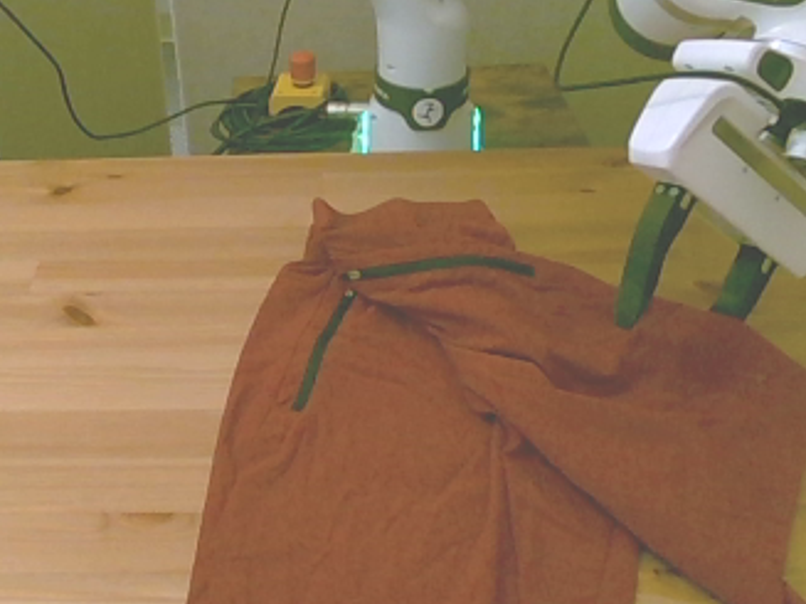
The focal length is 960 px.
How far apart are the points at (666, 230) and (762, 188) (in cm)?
8.7
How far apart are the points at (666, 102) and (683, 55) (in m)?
0.046
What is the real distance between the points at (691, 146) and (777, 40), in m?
0.108
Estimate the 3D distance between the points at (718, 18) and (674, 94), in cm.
10.5
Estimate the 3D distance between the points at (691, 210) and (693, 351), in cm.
11.5
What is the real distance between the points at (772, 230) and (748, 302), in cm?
5.5
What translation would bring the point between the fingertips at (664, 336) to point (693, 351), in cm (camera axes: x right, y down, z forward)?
3.0, 1.3, 2.2
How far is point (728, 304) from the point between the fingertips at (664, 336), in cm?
6.0
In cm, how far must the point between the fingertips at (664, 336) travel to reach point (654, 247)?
7.3
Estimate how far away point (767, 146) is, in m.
0.671
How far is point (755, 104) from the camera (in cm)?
63.9
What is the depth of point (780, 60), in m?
0.634
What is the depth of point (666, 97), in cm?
64.4
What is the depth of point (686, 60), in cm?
66.1
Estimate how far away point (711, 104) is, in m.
0.627
